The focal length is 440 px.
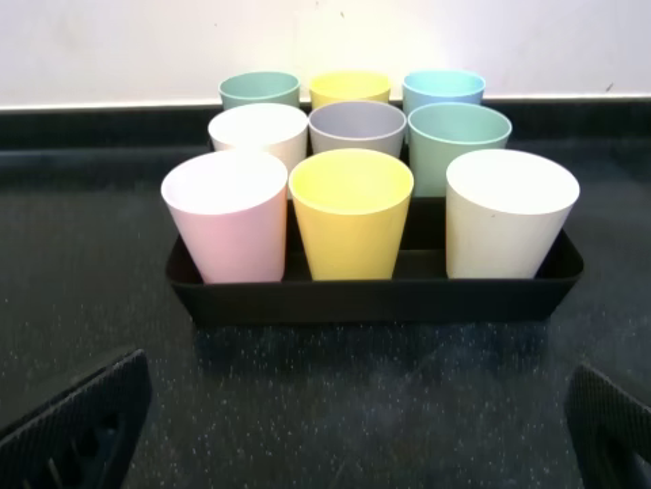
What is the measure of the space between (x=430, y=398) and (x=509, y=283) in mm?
84

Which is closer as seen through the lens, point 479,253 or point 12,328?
point 479,253

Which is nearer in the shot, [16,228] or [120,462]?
[120,462]

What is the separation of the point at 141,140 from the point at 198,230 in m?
0.300

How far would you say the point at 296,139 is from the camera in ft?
1.071

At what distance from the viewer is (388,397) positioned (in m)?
0.252

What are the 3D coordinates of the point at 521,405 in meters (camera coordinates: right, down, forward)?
(0.111, 0.091, 0.244)

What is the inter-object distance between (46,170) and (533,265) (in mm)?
487

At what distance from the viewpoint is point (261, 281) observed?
28.7cm

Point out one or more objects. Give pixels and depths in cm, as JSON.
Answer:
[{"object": "tray", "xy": [372, 302], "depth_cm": 27.8}]

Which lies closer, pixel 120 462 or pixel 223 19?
pixel 120 462

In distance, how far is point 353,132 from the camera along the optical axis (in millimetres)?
373

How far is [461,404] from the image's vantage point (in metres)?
0.247

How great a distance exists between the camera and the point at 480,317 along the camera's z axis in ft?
0.947

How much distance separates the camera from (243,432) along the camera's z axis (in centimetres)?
23.8

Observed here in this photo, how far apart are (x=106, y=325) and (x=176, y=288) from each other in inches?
2.90

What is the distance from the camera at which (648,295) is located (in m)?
0.307

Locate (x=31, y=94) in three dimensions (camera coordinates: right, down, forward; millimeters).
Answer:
(-321, -164, 485)
